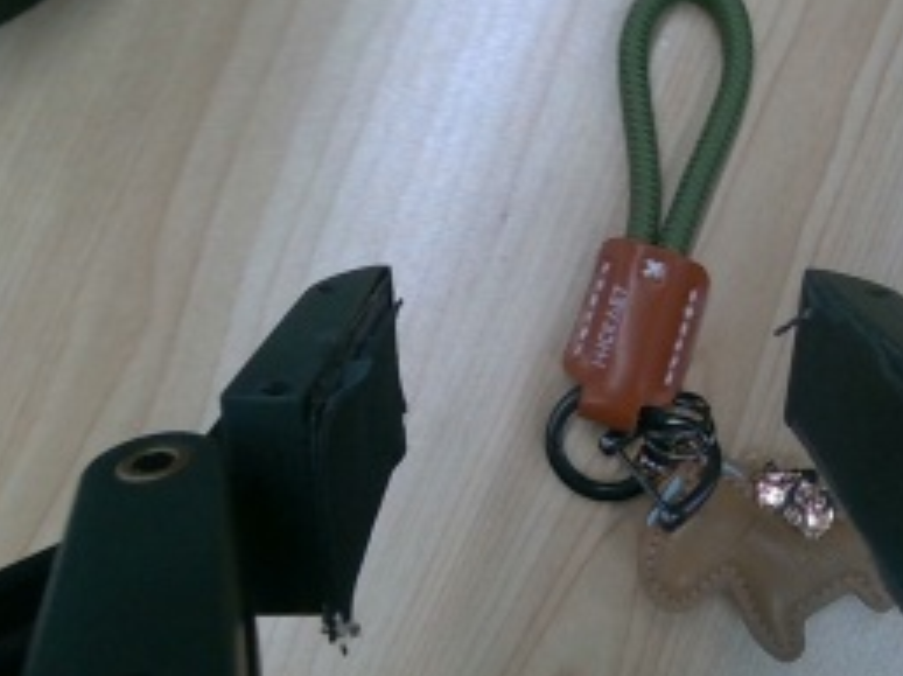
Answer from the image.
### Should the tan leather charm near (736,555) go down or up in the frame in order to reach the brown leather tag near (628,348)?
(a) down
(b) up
b

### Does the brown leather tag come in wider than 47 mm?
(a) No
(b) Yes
a

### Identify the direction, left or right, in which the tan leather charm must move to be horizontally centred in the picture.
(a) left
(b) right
a

